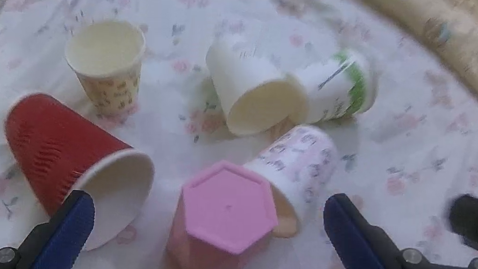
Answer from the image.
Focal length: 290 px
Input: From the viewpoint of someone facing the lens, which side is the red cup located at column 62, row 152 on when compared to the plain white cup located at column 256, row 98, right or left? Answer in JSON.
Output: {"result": "right"}
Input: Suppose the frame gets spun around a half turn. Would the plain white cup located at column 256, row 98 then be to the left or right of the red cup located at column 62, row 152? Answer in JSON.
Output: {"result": "left"}
